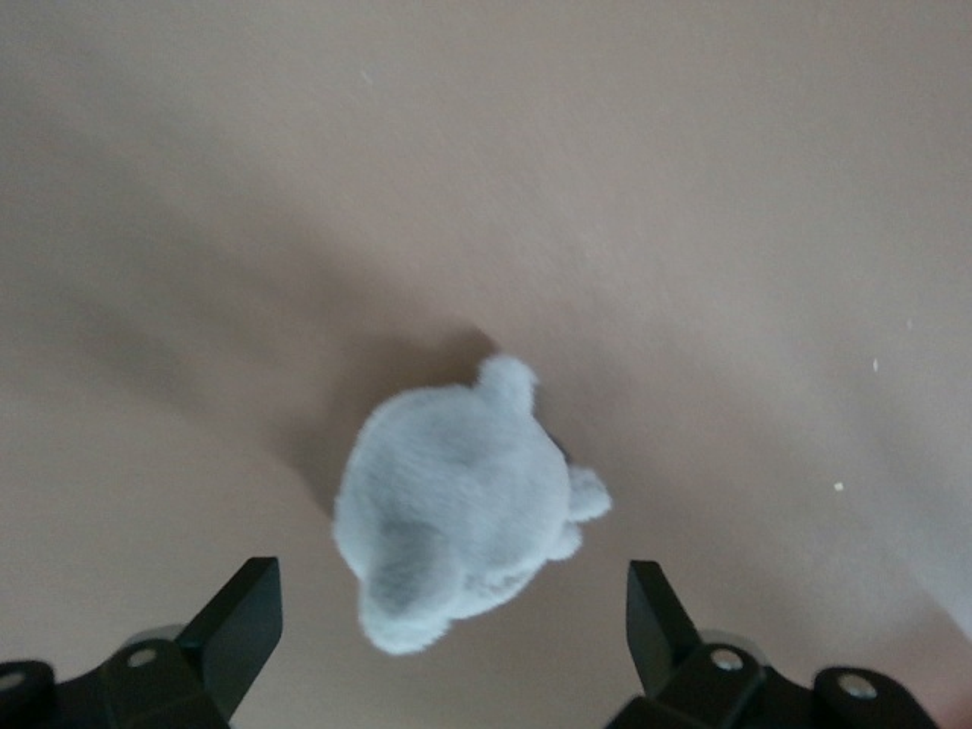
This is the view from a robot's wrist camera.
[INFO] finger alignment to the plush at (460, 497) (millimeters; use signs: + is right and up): 0, 17
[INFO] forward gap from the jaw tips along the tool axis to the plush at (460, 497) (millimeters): 36
